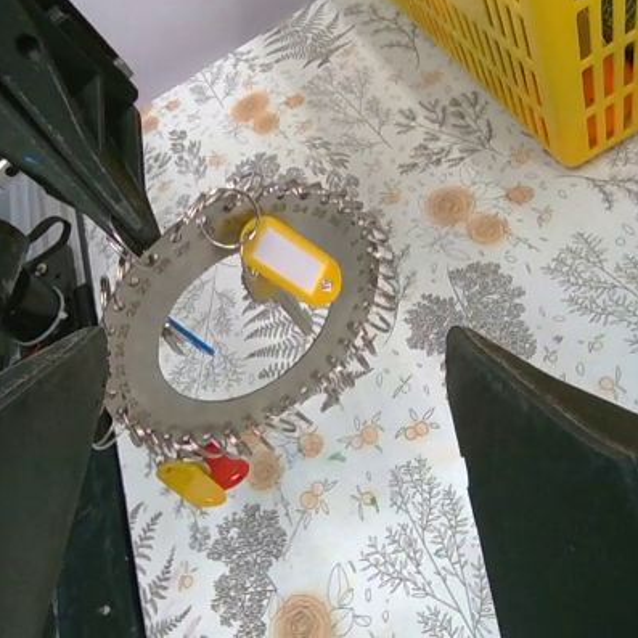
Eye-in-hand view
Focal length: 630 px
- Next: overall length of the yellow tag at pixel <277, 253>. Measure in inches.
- The real-world length of the yellow tag at pixel <277, 253> comes to approximately 1.7 inches.
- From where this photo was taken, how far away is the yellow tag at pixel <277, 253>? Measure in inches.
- The distance from the camera to the yellow tag at pixel <277, 253> is 9.0 inches.
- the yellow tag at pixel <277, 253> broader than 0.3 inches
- yep
